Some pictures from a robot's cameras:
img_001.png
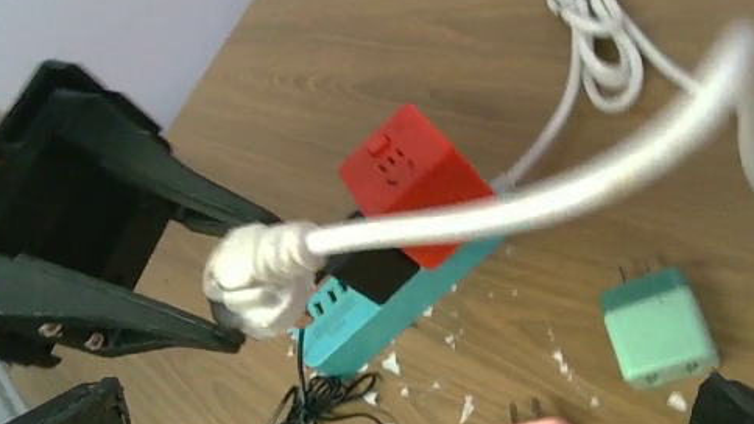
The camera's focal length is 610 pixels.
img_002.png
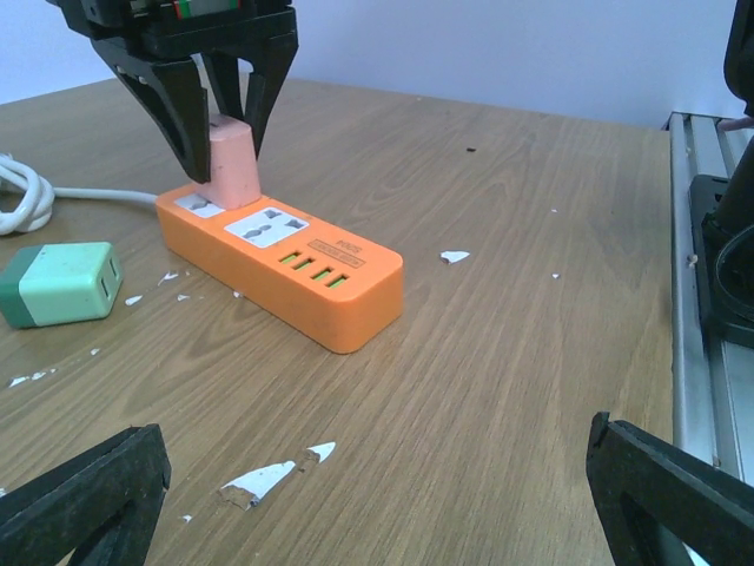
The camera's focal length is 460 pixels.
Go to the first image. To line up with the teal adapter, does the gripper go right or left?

right

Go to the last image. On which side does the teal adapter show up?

left

